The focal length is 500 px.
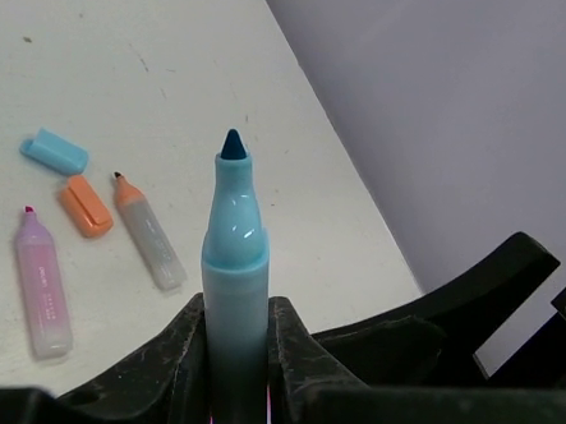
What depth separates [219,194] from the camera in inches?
3.96

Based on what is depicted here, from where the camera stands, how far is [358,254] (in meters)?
0.59

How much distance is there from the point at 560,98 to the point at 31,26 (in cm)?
54.7

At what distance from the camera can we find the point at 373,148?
72.7 cm

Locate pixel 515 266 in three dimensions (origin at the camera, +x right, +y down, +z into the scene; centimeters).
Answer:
(8.6, 2.0, 18.8)

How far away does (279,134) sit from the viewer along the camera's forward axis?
598 mm

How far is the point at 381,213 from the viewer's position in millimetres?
727

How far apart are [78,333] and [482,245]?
51.2 cm

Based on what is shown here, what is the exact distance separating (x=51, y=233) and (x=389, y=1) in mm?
544

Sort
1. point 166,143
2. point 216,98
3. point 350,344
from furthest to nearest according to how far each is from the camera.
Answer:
1. point 216,98
2. point 166,143
3. point 350,344

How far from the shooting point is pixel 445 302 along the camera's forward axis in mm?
192

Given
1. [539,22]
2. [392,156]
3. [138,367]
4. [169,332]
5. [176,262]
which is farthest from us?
[392,156]

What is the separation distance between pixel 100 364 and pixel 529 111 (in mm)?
540

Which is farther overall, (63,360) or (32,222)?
(32,222)

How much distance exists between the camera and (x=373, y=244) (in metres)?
0.62

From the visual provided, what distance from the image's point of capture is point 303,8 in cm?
77.2

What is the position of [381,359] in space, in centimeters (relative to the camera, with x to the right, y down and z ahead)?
(3.8, 5.6, 19.0)

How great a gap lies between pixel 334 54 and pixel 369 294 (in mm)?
368

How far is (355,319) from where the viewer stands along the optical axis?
52.7 centimetres

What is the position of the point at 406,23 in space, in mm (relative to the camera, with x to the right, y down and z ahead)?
(161, -244, 679)

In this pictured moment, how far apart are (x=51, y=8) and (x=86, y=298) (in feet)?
0.90

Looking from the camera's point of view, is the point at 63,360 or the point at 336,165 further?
the point at 336,165
